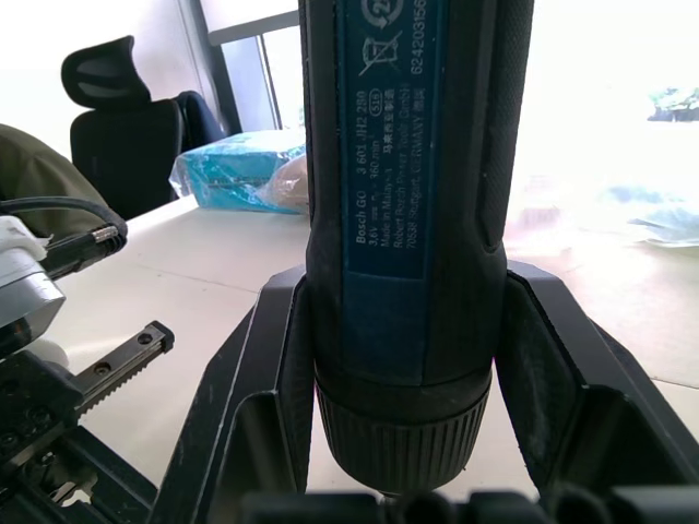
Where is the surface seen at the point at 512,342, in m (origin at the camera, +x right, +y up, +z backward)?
(0.029, -0.015, -0.076)

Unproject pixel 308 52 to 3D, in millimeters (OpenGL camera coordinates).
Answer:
(-6, 31, -64)

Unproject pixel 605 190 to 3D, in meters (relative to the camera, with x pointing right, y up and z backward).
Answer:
(0.183, 0.049, -0.302)

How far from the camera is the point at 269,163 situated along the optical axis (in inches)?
18.94

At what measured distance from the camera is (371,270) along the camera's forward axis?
69 millimetres

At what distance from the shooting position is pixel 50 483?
0.135 meters

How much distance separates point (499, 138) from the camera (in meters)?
0.062

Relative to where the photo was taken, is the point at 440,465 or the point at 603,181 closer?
the point at 440,465

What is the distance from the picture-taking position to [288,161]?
0.462 m

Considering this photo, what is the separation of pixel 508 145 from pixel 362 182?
22 mm

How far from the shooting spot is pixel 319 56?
6.2 cm

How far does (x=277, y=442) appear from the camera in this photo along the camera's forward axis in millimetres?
62

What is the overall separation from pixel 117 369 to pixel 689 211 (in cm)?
34.3

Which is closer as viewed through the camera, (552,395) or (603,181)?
(552,395)

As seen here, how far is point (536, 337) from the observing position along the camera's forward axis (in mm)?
67

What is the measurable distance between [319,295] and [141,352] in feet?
0.412

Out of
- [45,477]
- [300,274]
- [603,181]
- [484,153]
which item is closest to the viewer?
[484,153]

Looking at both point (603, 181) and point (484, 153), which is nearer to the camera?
point (484, 153)

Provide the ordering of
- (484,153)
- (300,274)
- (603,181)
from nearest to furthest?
(484,153), (300,274), (603,181)

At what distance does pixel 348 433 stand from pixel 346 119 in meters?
0.058

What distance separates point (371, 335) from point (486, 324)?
2.0cm

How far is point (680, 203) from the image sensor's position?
283mm
